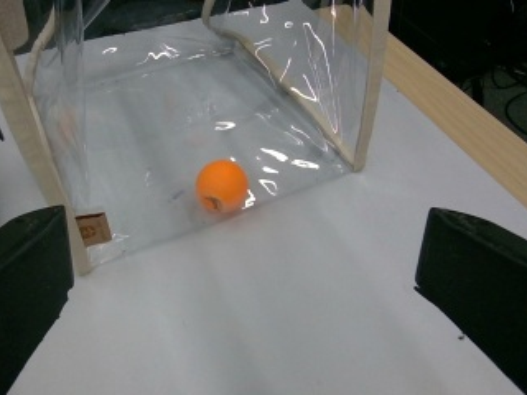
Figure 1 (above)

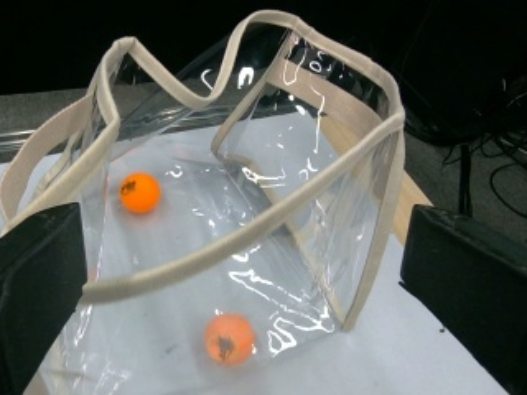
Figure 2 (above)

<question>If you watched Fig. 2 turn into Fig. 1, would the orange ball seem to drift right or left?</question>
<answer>right</answer>
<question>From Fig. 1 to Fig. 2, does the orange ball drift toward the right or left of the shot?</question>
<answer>left</answer>
